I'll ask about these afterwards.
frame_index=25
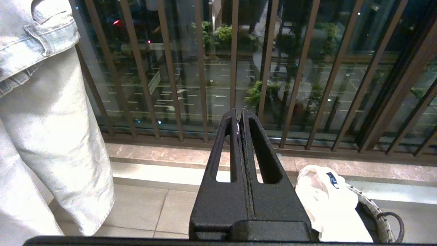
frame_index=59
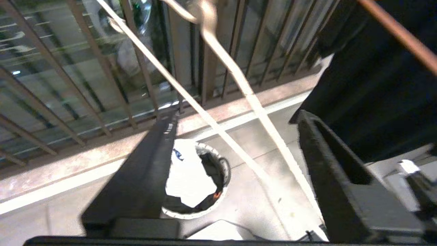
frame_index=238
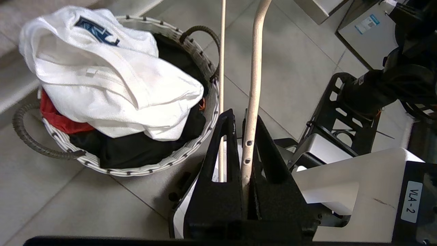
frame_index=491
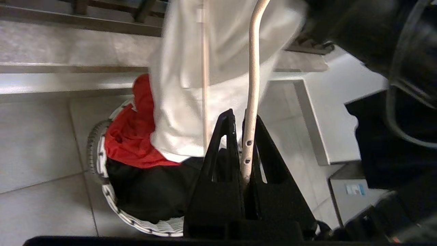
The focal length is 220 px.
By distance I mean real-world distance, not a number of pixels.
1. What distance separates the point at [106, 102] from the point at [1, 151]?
Approximately 11.7 inches
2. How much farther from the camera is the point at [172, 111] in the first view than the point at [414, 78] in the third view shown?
26.1 inches
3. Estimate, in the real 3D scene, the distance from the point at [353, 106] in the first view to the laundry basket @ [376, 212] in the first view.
Approximately 16.0 inches
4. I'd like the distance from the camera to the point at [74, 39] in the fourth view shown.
Approximately 19.3 inches
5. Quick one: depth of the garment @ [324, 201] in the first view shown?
Approximately 29.8 inches
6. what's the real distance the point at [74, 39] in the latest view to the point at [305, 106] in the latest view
Approximately 52.0 inches
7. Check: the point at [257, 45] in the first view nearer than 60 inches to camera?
Yes
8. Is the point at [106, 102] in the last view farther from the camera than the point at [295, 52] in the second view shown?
No
